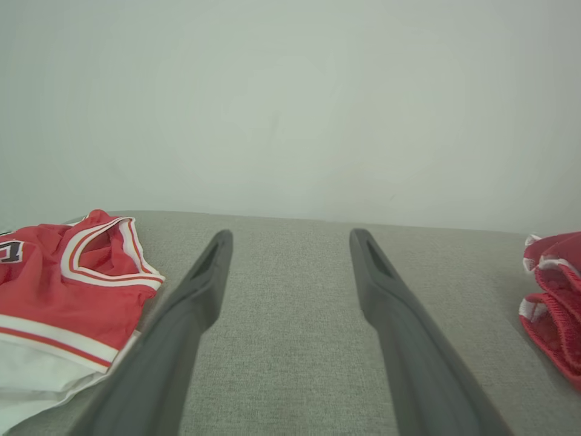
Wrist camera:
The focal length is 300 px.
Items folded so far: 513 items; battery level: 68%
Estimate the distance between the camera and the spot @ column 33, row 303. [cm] 19.7
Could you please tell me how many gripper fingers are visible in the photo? There are two gripper fingers visible.
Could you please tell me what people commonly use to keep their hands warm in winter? Gloves or mittens
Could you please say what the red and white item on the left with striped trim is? A piece of clothing
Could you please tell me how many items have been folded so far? 513 items
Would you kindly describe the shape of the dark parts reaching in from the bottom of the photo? They are long and tapered, narrowing towards rounded tips.
